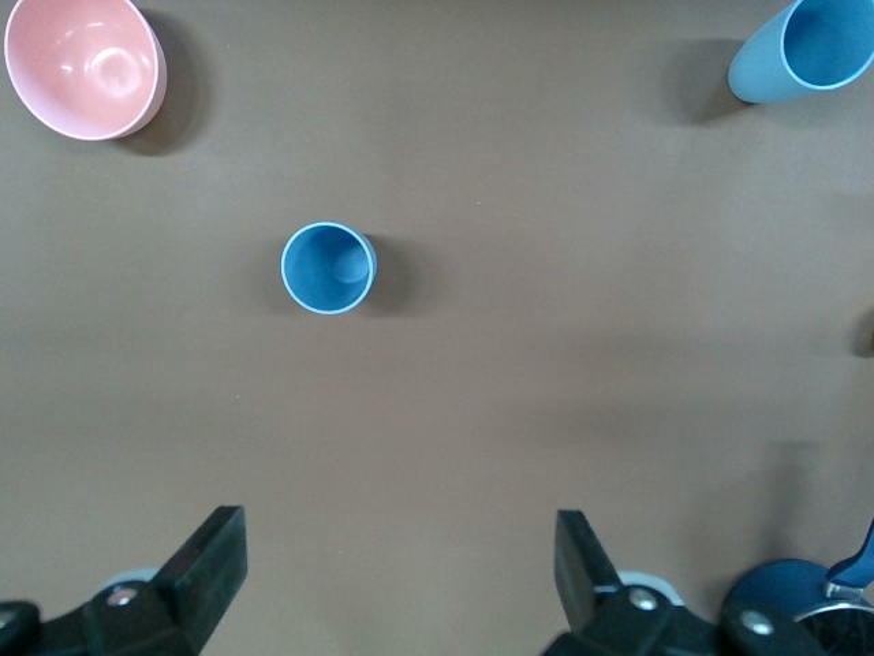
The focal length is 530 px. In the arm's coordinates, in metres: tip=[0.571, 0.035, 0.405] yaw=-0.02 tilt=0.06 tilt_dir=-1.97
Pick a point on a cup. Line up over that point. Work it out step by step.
Cup: at (329, 260)
Spot straight below the gripper: (434, 320)
Offset right in the image: about -0.109 m
Offset up in the image: about 0.066 m
Image right, in the arm's axes = (cos(yaw), sin(yaw)) = (cos(-0.02), sin(-0.02)) = (1.000, -0.020)
Image up, in the arm's axes = (-sin(yaw), cos(yaw)) = (0.020, 1.000)
Move = offset right * image right + offset up * image up = -0.109 * (1.000, -0.020) + 0.066 * (0.020, 1.000) = (-0.108, 0.068) m
Target = tip + move = (0.571, 0.035) + (-0.108, 0.068) = (0.463, 0.103) m
Distance to move = sqrt((-0.108)^2 + 0.068^2) = 0.128 m
Lined up before moving (within 0.02 m)? 0.128 >= 0.02, so no
